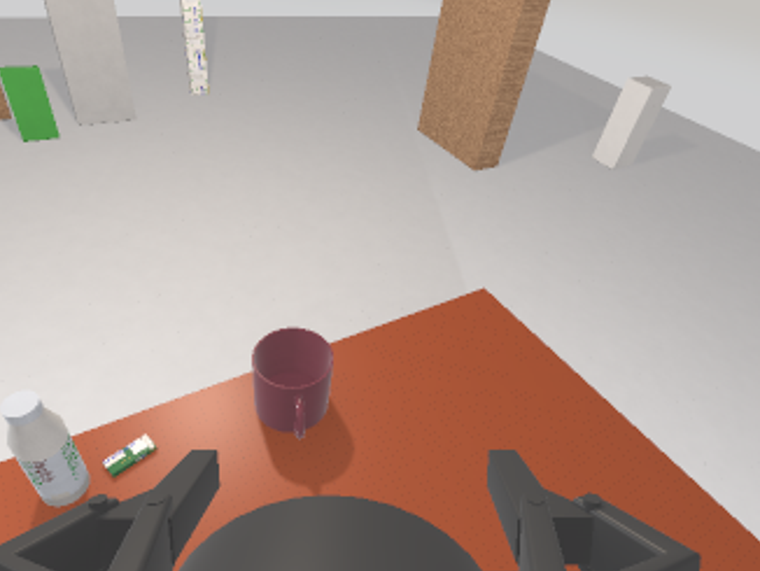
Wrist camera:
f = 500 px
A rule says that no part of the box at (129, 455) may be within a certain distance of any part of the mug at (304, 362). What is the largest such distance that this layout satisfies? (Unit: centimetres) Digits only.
12.3
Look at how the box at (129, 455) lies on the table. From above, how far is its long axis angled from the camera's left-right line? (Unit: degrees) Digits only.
49
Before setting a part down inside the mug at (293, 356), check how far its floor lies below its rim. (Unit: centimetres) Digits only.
8.6
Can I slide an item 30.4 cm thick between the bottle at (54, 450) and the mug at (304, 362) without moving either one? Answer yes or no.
no
